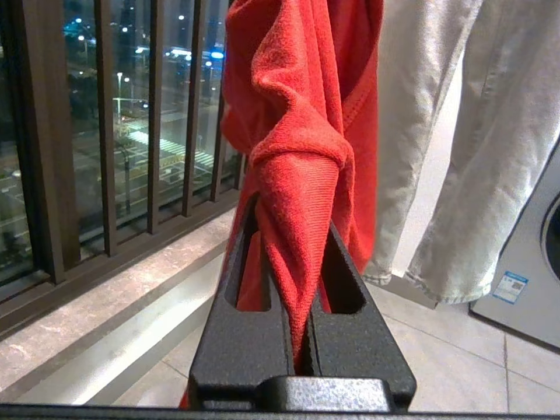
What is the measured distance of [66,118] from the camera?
633 mm

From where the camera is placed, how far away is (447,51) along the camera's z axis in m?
0.60

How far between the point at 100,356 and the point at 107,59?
1.883 ft

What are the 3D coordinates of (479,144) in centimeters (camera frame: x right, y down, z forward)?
(32.3, -10.7, 64.1)

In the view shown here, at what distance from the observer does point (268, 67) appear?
0.10 meters

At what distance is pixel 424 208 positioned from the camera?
0.73 metres

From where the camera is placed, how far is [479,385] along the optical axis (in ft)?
3.54

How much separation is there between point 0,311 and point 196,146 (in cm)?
59.6

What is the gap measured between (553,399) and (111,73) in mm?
1373

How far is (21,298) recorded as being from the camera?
624mm

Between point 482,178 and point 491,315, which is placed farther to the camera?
point 491,315

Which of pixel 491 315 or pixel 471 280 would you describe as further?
pixel 491 315

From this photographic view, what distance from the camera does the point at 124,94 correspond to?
2.492 ft

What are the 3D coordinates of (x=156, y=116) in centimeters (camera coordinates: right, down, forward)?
(-26.7, -20.2, 79.4)

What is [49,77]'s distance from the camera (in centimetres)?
57.6

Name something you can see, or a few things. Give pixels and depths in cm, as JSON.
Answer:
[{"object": "pale stone ledge", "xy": [66, 314], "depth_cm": 67.7}]

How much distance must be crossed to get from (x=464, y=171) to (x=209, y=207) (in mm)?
672
